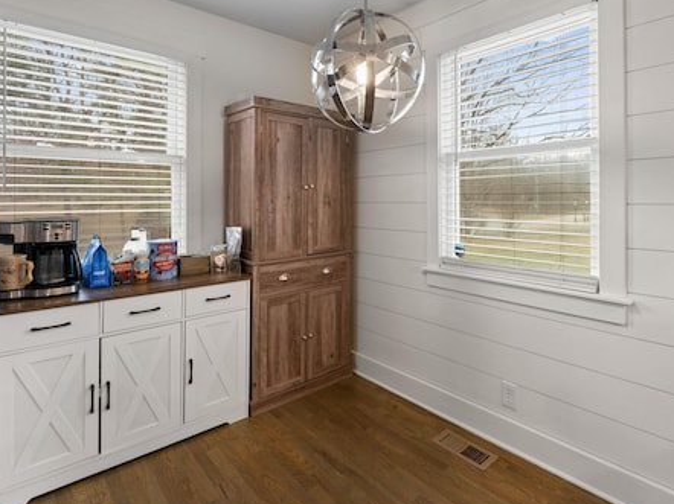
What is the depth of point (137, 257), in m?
2.51
